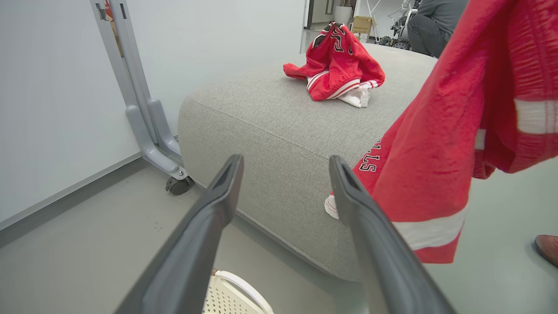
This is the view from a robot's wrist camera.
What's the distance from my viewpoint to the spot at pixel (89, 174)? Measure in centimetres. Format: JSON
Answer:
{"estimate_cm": 59.5}
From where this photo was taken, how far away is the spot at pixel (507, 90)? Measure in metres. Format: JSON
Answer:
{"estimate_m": 0.122}
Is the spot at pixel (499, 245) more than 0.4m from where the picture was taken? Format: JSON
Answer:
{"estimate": true}
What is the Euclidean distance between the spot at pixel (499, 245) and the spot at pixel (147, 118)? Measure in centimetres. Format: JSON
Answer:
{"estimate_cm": 111.6}
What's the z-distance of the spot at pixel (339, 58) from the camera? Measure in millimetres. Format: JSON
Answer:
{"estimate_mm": 417}
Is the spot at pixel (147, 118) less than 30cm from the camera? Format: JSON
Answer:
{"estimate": false}
